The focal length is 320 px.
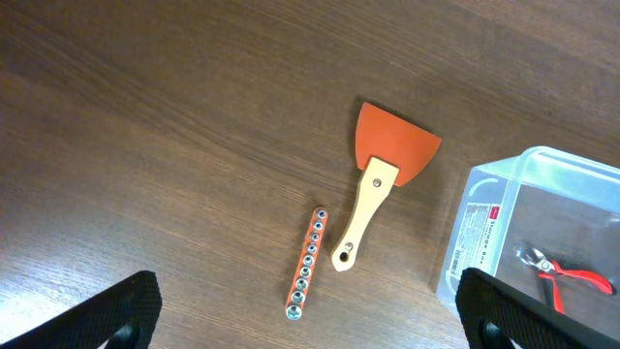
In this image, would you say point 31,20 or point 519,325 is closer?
point 519,325

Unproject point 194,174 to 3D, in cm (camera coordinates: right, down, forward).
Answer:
(-12.9, -0.1, 34.8)

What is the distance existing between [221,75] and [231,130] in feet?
0.211

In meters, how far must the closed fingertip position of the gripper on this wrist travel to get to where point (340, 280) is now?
0.275

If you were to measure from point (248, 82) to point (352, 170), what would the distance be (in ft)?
0.506

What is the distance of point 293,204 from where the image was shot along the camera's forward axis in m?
0.354

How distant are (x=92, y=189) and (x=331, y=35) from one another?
319mm

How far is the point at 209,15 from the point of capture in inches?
14.11

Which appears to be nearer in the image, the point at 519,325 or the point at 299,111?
the point at 519,325

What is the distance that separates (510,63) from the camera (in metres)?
0.382

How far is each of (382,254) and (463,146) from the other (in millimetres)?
160

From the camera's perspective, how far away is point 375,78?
36.9 cm

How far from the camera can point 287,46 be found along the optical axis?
0.363m

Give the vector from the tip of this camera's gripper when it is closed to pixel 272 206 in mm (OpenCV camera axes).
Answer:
(-42, 1, 257)

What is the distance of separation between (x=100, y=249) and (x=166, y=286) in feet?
0.266

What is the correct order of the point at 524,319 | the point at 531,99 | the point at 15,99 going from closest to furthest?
the point at 524,319 < the point at 15,99 < the point at 531,99

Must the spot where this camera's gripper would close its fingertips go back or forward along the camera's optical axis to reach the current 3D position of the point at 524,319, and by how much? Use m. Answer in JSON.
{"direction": "back", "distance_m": 0.029}

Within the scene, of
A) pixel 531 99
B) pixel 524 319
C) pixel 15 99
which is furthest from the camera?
pixel 531 99

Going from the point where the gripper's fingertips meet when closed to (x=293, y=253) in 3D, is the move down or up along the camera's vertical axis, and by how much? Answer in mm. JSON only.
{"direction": "down", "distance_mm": 54}

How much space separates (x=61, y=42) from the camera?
34.5 cm

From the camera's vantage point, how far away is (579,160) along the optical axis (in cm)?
27.5

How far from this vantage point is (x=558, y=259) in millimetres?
374

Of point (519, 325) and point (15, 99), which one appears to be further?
point (15, 99)

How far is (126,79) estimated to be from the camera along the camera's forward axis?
0.348m

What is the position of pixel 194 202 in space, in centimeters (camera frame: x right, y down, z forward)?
(-12.9, 3.0, 34.7)

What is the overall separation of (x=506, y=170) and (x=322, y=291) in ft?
0.739

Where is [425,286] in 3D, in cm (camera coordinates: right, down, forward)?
(13.2, 12.8, 36.2)
